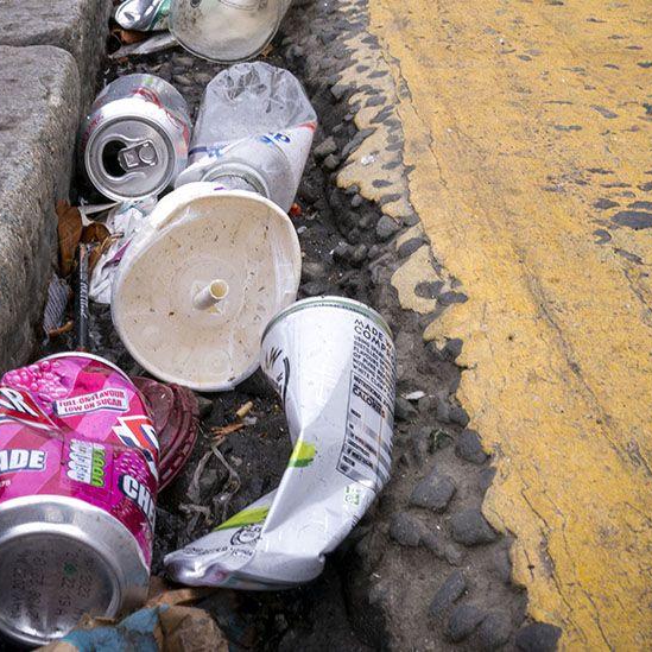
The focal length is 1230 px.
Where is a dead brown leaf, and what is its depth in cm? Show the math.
Location: (68, 235)
Edge pixels: (67, 276), (68, 203)
Size in the image = sqrt((68 - 67)^2 + (276 - 203)^2) = 73 px
Physical size ≈ 3.6 cm
Distance = focal length * physical size / size in the image = 1230 * 3.6 / 73 = 60.7 cm
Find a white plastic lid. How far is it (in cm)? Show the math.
Location: (204, 285)
Edge pixels: (159, 378), (252, 192)
Size in the image = sqrt((252 - 159)^2 + (378 - 192)^2) = 208 px
Physical size ≈ 9.1 cm
Distance = focal length * physical size / size in the image = 1230 * 9.1 / 208 = 53.8 cm
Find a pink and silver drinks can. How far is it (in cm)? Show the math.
Location: (59, 500)
Edge pixels: (33, 643), (86, 355)
Size in the image = sqrt((86 - 33)^2 + (643 - 355)^2) = 293 px
Physical size ≈ 9.7 cm
Distance = focal length * physical size / size in the image = 1230 * 9.7 / 293 = 40.7 cm
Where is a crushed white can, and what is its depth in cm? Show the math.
Location: (323, 456)
Edge pixels: (254, 587), (368, 306)
Size in the image = sqrt((368 - 254)^2 + (587 - 306)^2) = 303 px
Physical size ≈ 11.0 cm
Distance = focal length * physical size / size in the image = 1230 * 11.0 / 303 = 44.7 cm
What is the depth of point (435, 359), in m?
0.502
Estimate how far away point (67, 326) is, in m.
0.579
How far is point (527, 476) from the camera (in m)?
0.442
